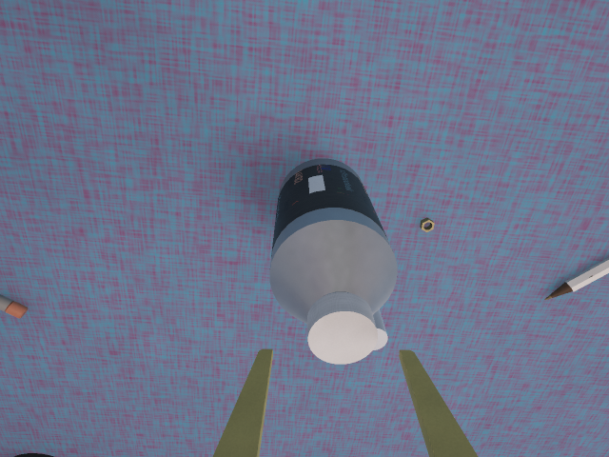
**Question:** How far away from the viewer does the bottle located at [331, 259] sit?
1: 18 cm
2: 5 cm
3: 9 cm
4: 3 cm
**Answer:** 1

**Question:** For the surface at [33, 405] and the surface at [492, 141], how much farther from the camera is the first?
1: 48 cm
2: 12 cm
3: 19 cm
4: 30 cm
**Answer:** 2

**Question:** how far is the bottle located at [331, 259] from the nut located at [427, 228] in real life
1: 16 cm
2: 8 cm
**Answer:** 1

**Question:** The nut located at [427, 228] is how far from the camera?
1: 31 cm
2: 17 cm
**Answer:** 1

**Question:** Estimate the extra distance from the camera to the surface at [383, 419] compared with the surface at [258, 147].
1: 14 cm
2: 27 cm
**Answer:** 1

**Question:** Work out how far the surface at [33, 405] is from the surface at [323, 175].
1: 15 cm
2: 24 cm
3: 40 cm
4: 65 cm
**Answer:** 3

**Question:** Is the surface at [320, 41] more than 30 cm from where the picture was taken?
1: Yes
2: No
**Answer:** 2

